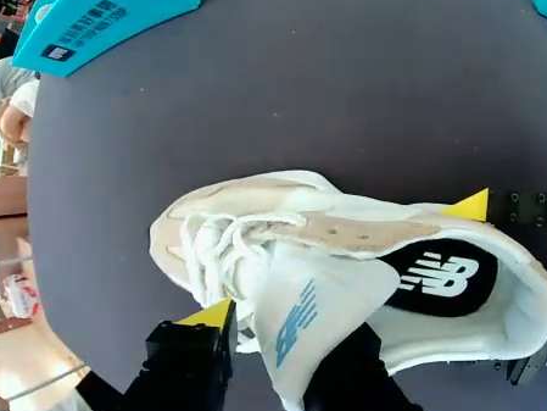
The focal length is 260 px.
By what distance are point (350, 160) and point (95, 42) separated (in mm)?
389

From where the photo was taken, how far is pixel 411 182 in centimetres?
18.0

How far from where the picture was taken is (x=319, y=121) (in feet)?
0.66

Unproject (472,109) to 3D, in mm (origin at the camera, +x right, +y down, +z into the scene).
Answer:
(164, -78, 154)

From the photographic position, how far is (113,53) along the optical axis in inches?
11.32

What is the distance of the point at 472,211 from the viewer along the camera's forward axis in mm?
120

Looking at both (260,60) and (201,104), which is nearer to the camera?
(260,60)

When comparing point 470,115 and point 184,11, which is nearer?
point 470,115

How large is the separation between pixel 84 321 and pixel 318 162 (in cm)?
51.1

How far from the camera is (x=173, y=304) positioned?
26.9 centimetres

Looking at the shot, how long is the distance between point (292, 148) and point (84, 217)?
340 mm

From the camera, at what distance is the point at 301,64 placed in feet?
0.66

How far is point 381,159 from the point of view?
0.611 ft

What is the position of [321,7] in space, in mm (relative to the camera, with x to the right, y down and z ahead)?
(47, -185, 187)

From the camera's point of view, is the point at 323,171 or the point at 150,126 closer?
the point at 323,171

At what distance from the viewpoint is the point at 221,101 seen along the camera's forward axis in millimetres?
229

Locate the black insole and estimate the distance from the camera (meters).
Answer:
[437,275], 0.142 meters

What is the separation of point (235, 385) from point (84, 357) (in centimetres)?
44.5
